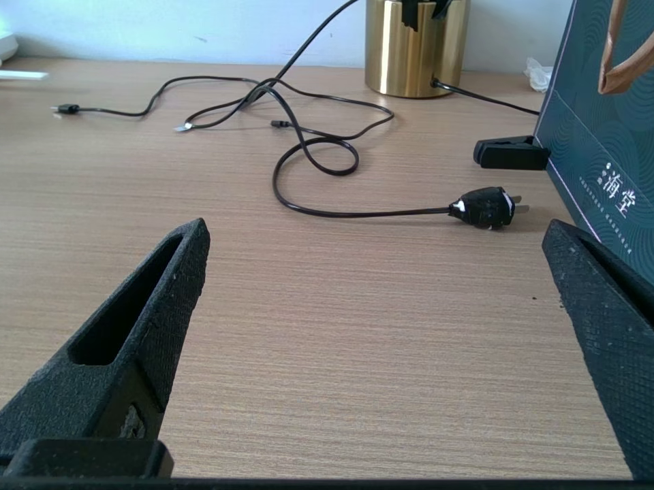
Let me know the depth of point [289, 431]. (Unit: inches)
7.6
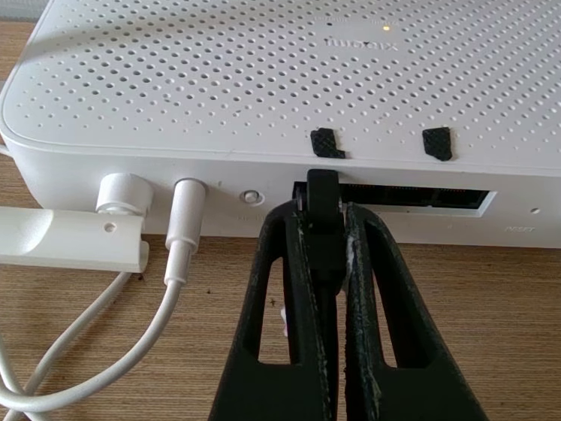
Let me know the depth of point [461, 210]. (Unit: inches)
5.5
